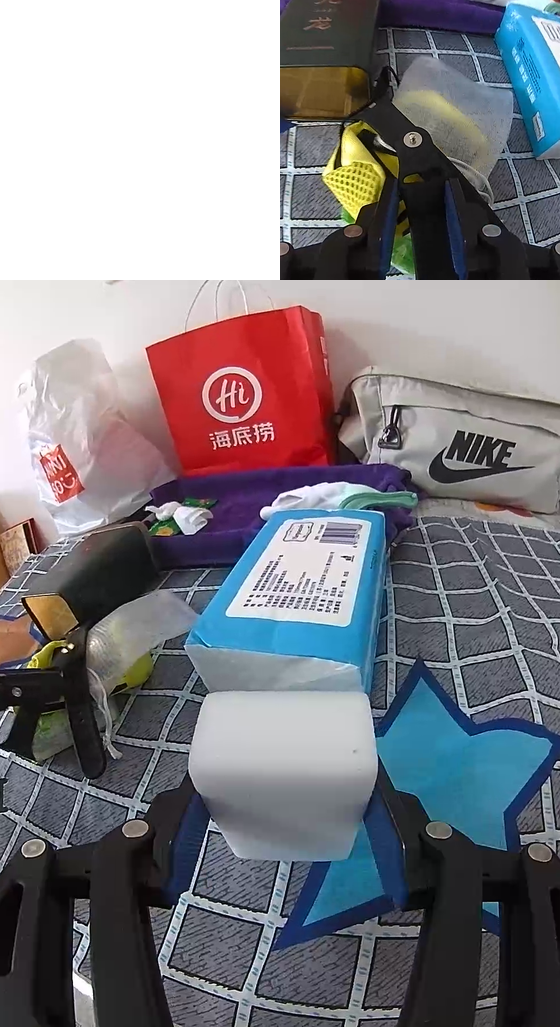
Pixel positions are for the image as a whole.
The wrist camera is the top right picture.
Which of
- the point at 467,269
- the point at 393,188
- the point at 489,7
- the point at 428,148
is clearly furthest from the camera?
the point at 489,7

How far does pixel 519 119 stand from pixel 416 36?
0.446ft

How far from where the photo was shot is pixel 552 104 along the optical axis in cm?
16.6

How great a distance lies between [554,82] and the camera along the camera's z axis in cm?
16.7

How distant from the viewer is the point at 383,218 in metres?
0.09

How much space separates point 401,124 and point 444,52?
0.422 feet

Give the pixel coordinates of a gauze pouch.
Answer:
(464,103)

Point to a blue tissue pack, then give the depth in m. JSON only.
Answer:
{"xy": [554, 83], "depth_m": 0.166}

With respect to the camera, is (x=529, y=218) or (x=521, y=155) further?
(x=521, y=155)

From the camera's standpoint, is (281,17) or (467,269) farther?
(281,17)

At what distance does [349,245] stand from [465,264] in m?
0.04

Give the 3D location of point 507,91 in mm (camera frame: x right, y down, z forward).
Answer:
(83, -45, 215)

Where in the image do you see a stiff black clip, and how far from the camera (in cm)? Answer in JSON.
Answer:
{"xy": [421, 166], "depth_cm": 12.7}

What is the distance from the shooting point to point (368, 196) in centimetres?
12.0

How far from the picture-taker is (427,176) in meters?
0.12

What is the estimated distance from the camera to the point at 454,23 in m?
0.24

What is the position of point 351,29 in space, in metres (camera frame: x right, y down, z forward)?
(-0.045, -0.072, 0.143)

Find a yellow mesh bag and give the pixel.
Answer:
(354,179)

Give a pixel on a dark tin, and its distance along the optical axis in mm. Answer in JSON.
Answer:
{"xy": [327, 55], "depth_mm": 130}

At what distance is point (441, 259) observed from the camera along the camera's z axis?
0.11 metres

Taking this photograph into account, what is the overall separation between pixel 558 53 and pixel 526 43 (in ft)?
0.10

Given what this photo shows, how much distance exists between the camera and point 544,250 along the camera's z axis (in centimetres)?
7.1
